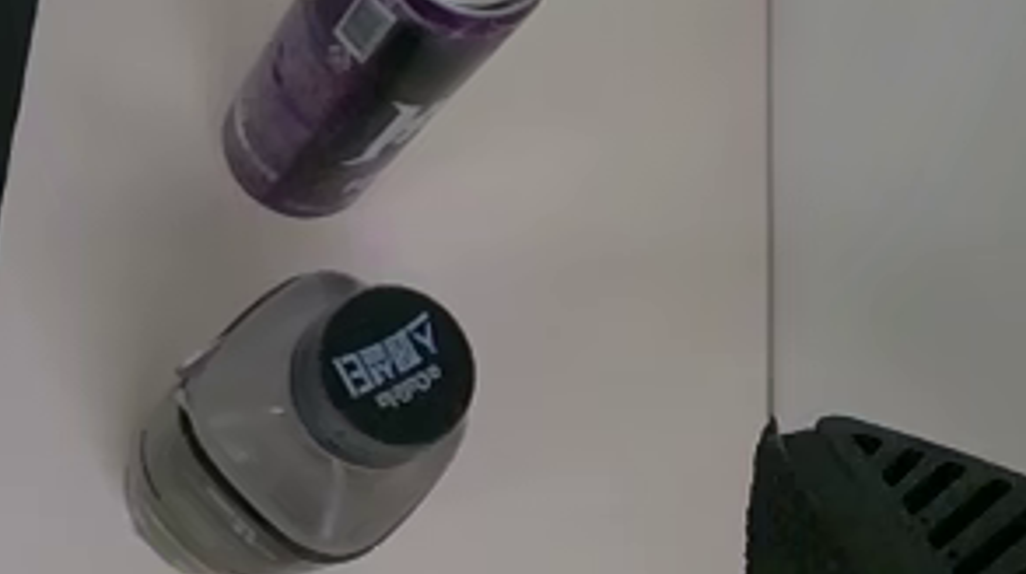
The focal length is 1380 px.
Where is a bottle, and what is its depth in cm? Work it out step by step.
Location: (306, 425)
Edge pixels: (218, 339), (392, 531)
Apparent size = √((392 - 218)² + (531 - 339)²) = 259 px
Physical size ≈ 6.4 cm
Distance from the camera = focal length · physical size / apparent size = 1380 · 6.4 / 259 = 34.1 cm
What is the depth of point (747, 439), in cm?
53.9
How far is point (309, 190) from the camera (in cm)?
47.0
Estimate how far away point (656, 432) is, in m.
0.524
